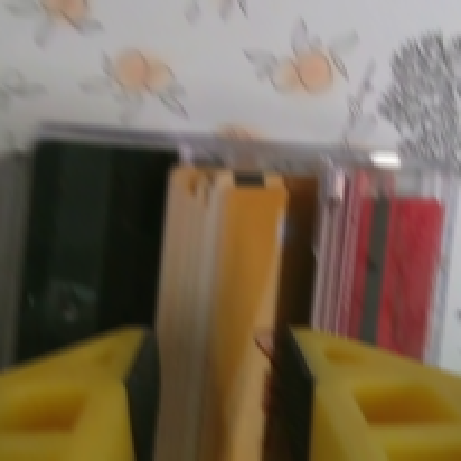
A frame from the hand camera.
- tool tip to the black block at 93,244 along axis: 2.1 cm
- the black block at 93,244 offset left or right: 2.6 cm left
